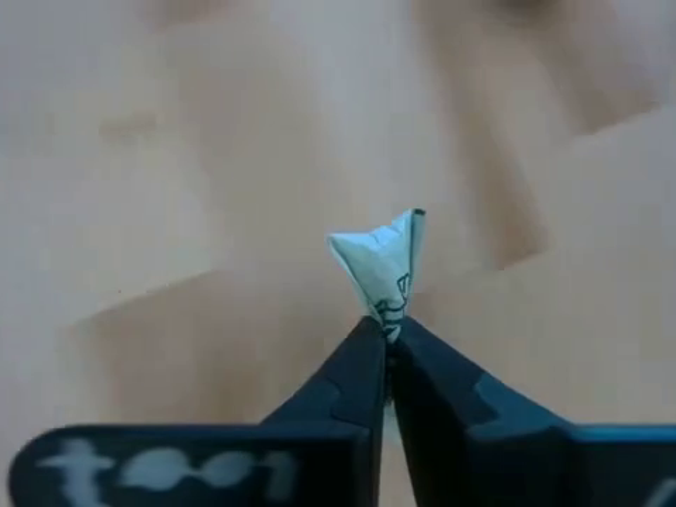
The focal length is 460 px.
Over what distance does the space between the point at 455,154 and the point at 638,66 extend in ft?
0.179

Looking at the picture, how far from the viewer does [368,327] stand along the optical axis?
98 millimetres

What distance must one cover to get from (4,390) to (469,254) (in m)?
0.138

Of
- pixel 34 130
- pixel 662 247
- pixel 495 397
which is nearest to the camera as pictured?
pixel 495 397

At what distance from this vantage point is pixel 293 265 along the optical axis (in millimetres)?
127

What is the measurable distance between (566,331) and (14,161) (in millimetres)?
166

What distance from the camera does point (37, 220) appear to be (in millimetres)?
136

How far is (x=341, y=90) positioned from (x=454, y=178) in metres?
0.040

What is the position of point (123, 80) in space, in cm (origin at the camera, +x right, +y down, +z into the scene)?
(-6.4, -5.1, 13.6)

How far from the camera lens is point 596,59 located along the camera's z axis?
0.401 ft

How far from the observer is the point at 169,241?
13.1cm

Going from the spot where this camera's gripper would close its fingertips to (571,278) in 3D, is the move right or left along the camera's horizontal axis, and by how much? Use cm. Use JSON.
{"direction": "right", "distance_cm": 4.9}

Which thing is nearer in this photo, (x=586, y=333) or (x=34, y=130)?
(x=586, y=333)

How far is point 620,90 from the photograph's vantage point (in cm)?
12.1

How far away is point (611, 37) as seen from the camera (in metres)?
0.122

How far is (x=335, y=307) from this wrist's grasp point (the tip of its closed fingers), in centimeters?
2.1

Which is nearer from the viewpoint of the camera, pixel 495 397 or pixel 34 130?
pixel 495 397

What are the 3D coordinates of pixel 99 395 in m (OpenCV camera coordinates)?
(-0.068, 0.040, 0.130)

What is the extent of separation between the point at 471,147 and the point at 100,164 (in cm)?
10.7

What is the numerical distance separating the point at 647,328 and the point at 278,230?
0.333 feet

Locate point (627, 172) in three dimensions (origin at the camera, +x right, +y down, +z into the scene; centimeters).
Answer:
(7.7, -2.2, 11.9)

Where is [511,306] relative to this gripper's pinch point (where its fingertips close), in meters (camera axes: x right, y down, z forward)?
(0.033, -0.006, 0.011)

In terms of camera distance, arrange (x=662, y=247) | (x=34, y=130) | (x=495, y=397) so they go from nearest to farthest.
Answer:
(x=495, y=397)
(x=662, y=247)
(x=34, y=130)

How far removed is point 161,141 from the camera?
0.439 ft

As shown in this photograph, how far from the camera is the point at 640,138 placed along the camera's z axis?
4.70 inches

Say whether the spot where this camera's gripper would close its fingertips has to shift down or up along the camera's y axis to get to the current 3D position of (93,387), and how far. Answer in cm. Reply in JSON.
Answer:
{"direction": "down", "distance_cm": 1.8}
